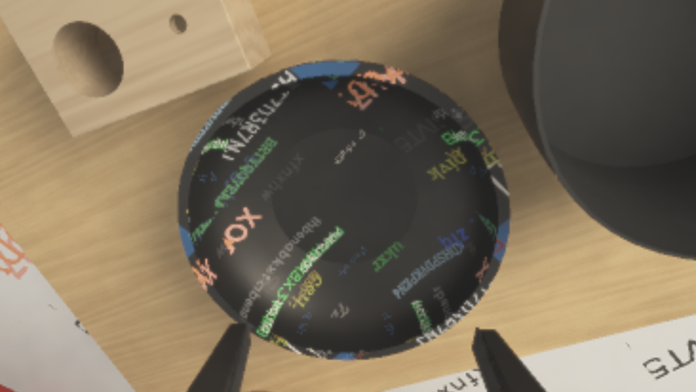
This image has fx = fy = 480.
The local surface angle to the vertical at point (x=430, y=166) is 62 degrees.
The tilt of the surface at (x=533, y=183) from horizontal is 0 degrees.
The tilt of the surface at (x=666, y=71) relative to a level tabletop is 0 degrees.
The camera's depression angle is 67 degrees.
